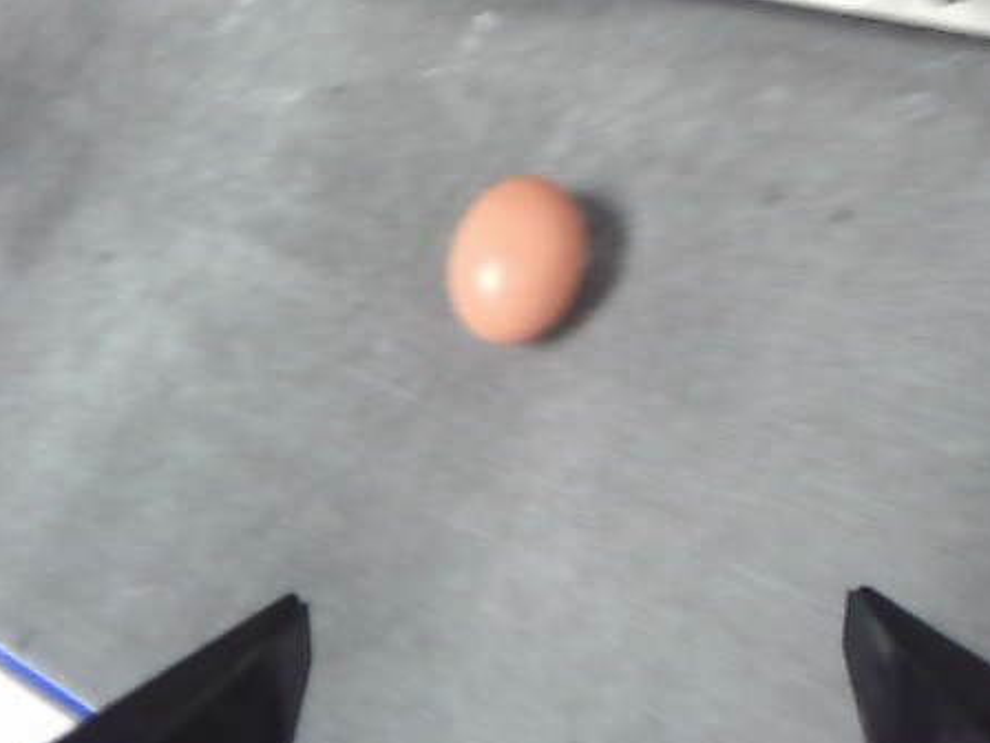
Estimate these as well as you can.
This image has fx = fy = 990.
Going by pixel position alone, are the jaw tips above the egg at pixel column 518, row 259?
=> No.
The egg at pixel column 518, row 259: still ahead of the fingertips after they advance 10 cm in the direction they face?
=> Yes.
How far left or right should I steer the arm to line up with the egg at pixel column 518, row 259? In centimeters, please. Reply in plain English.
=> Lining my fingers up with the egg at pixel column 518, row 259 takes a sideways move of 1.9 cm to the left.
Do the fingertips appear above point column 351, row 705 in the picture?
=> Yes.
